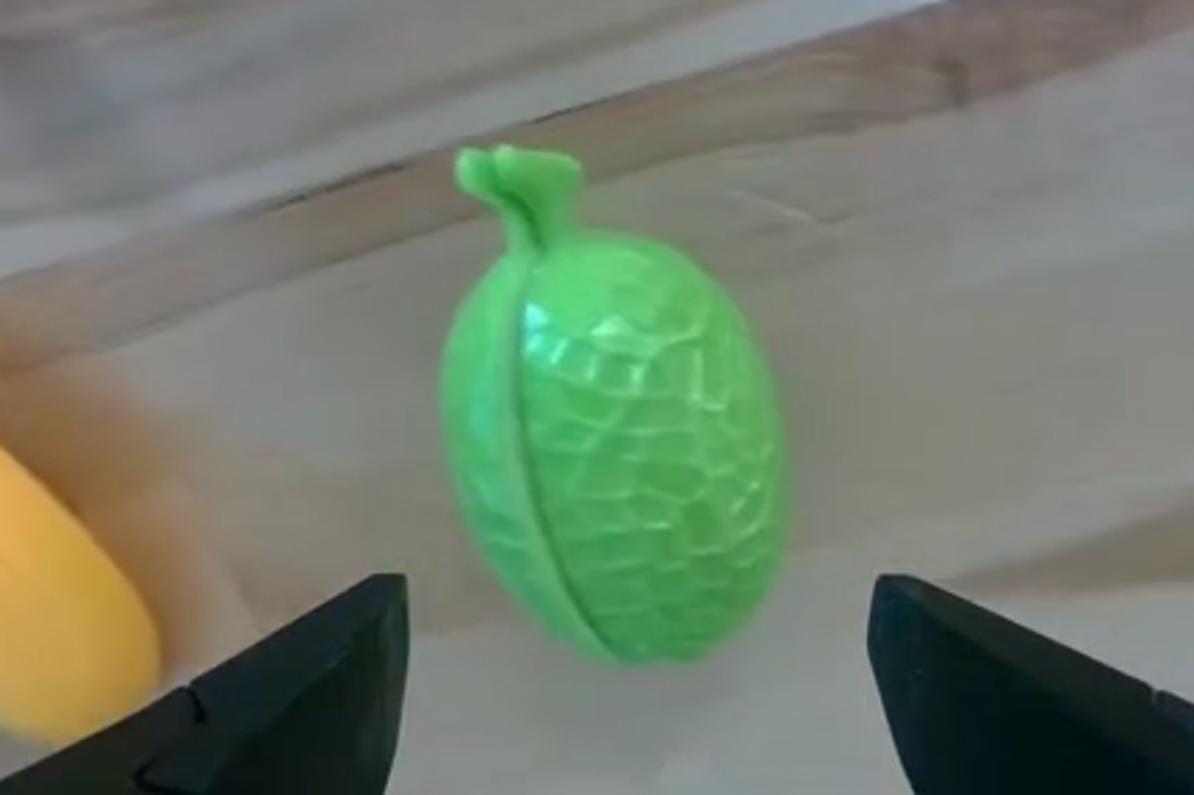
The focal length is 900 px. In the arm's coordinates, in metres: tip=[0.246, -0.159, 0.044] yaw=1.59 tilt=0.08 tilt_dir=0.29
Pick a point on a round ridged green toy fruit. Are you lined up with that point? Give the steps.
Round ridged green toy fruit: at (610, 416)
Spot straight below the gripper: (643, 527)
Gap right in the picture ≈ -0.005 m
Gap up in the picture ≈ 0.016 m
Picture right, in the arm's axes = (cos(yaw), sin(yaw)) = (cos(1.59), sin(1.59)) = (-0.019, 1.000)
Picture up, in the arm's axes = (-sin(yaw), cos(yaw)) = (-1.000, -0.019)
Move = gap right × picture right + gap up × picture up = -0.005 × (-0.019, 1.000) + 0.016 × (-1.000, -0.019) = (-0.016, -0.005) m
Target = tip + move = (0.246, -0.159) + (-0.016, -0.005) = (0.230, -0.164) m
Distance to move = √((-0.016)² + (-0.005)²) = 0.017 m
Lined up (within 0.02 m)? 0.017 < 0.02, so yes
